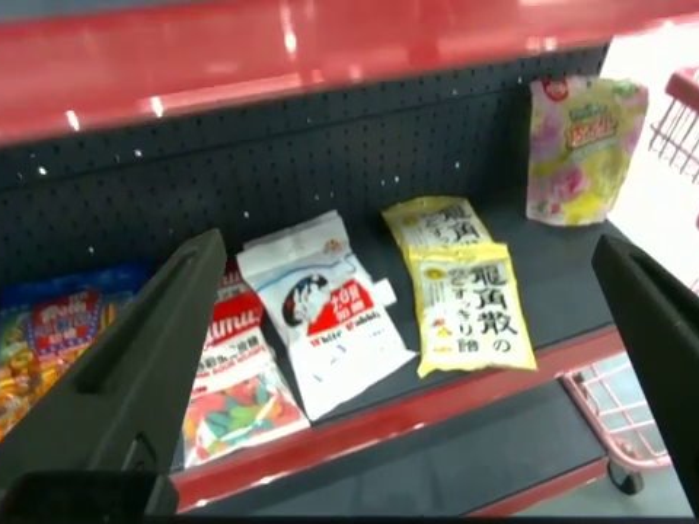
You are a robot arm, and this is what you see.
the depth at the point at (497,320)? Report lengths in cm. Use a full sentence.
The camera sees the point at (497,320) at a depth of 54.6 cm.
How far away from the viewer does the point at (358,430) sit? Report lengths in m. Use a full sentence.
From the lens, the point at (358,430) is about 0.505 m away.
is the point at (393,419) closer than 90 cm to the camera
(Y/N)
Y
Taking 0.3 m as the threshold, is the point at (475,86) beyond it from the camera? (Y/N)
Y
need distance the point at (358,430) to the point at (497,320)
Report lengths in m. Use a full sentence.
The 3D distance between the point at (358,430) and the point at (497,320) comes to 0.201 m.
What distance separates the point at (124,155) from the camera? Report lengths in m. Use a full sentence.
The point at (124,155) has a depth from the camera of 0.541 m.
